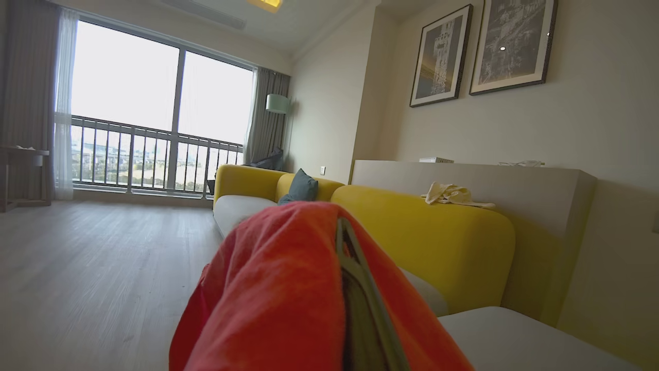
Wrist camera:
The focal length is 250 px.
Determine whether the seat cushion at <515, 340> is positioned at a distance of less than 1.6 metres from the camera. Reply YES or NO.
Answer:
YES.
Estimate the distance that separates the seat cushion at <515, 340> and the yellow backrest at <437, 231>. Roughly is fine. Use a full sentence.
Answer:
Taking depth into account, the seat cushion at <515, 340> and the yellow backrest at <437, 231> are 0.42 metres apart.
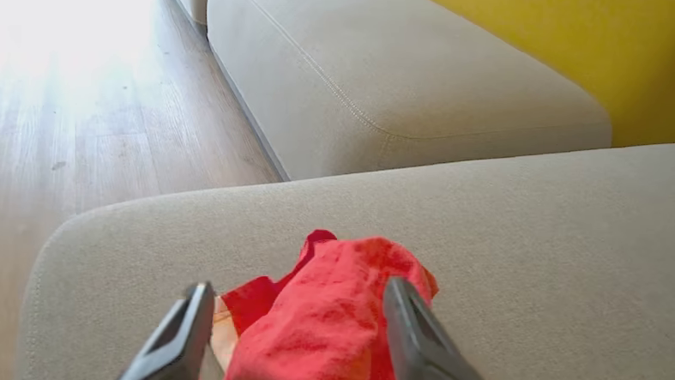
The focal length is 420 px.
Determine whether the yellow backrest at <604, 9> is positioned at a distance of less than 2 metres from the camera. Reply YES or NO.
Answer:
YES.
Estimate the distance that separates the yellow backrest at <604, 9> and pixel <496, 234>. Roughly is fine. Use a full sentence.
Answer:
Taking depth into account, the yellow backrest at <604, 9> and pixel <496, 234> are 0.63 metres apart.
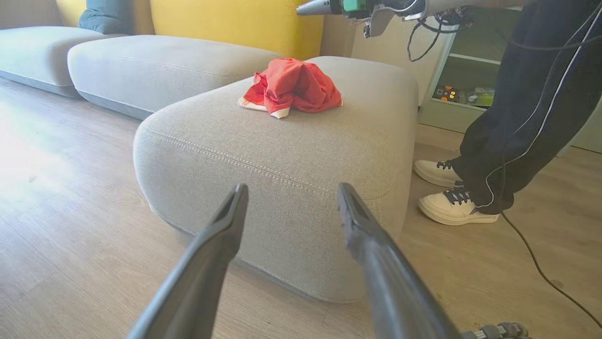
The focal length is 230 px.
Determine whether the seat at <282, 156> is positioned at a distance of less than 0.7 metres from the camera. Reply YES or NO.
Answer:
YES.
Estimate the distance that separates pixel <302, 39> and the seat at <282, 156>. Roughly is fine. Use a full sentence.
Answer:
Taking depth into account, pixel <302, 39> and the seat at <282, 156> are 1.04 metres apart.
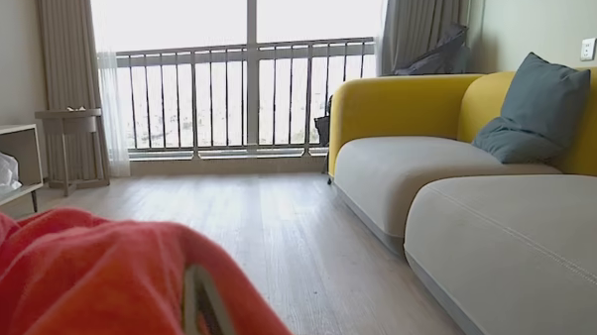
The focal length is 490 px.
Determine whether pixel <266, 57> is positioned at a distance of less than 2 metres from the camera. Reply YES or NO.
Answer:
NO.
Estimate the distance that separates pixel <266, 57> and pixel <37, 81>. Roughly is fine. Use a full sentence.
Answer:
Taking depth into account, pixel <266, 57> and pixel <37, 81> are 1.58 metres apart.
